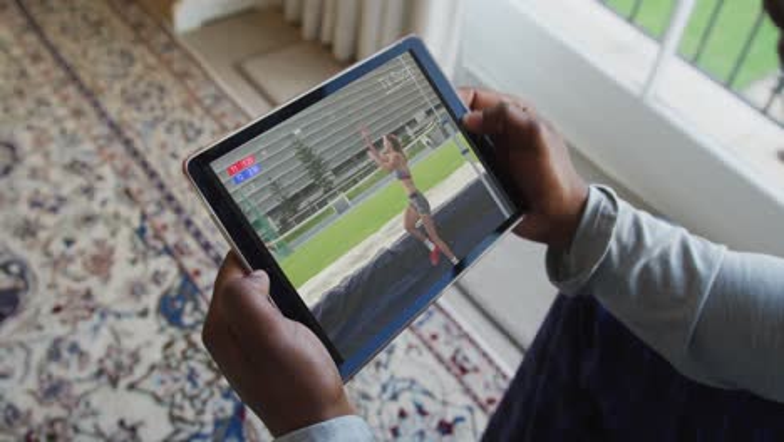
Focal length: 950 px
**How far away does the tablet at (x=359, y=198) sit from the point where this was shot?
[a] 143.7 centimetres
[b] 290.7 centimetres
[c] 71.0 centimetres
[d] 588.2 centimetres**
[c]

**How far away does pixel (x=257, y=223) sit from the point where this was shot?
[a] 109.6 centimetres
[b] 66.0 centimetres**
[b]

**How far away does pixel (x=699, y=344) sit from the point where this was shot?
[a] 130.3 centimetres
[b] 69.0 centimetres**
[b]

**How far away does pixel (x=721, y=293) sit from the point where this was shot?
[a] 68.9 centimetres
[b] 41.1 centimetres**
[a]

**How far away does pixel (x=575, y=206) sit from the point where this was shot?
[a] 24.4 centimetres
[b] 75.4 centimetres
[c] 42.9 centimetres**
[b]

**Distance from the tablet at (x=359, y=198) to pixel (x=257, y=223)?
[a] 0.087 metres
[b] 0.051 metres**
[a]

